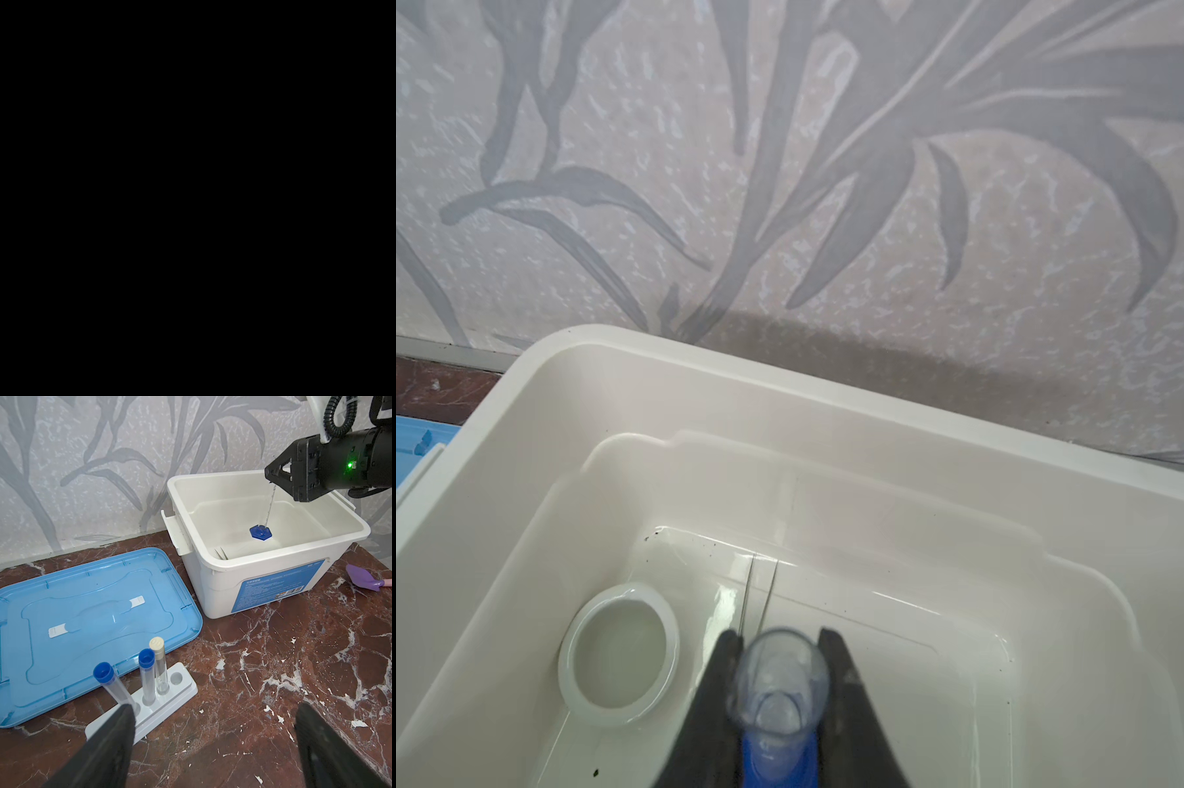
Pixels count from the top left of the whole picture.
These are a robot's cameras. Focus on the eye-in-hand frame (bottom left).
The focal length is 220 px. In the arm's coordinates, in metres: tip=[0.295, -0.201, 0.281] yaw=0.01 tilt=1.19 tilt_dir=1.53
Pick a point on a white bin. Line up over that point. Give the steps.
White bin: at (276, 555)
Spot straight below the gripper: (189, 771)
Error right in the picture ≈ 0.103 m
Error up in the picture ≈ 0.221 m
Picture right, in the arm's axes = (cos(yaw), sin(yaw)) = (cos(0.01), sin(0.01)) = (1.000, 0.010)
Picture up, in the arm's axes = (-sin(yaw), cos(yaw)) = (-0.010, 1.000)
Move = error right · picture right + error up · picture up = 0.103 · (1.000, 0.010) + 0.221 · (-0.010, 1.000) = (0.101, 0.222) m
Target = tip + move = (0.295, -0.201) + (0.101, 0.222) = (0.396, 0.021) m
Distance to move = √(0.101² + 0.222²) = 0.244 m
Already lined up (within 0.02 m)? 0.244 ≥ 0.02, so no
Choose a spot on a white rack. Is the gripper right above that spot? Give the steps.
White rack: at (170, 694)
Spot straight below the gripper: (189, 771)
Error right in the picture ≈ -0.033 m
Error up in the picture ≈ 0.077 m
Picture right, in the arm's axes = (cos(yaw), sin(yaw)) = (cos(0.01), sin(0.01)) = (1.000, 0.010)
Picture up, in the arm's axes = (-sin(yaw), cos(yaw)) = (-0.010, 1.000)
Move = error right · picture right + error up · picture up = -0.033 · (1.000, 0.010) + 0.077 · (-0.010, 1.000) = (-0.034, 0.077) m
Target = tip + move = (0.295, -0.201) + (-0.034, 0.077) = (0.261, -0.124) m
Distance to move = √((-0.034)² + 0.077²) = 0.084 m
Lined up (within 0.02 m)? 0.084 ≥ 0.02, so no
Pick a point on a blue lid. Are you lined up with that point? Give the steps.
Blue lid: at (73, 616)
Spot straight below the gripper: (189, 771)
Error right in the picture ≈ -0.228 m
Error up in the picture ≈ 0.212 m
Picture right, in the arm's axes = (cos(yaw), sin(yaw)) = (cos(0.01), sin(0.01)) = (1.000, 0.010)
Picture up, in the arm's axes = (-sin(yaw), cos(yaw)) = (-0.010, 1.000)
Move = error right · picture right + error up · picture up = -0.228 · (1.000, 0.010) + 0.212 · (-0.010, 1.000) = (-0.230, 0.210) m
Target = tip + move = (0.295, -0.201) + (-0.230, 0.210) = (0.065, 0.009) m
Distance to move = √((-0.230)² + 0.210²) = 0.311 m
Lined up (within 0.02 m)? 0.311 ≥ 0.02, so no
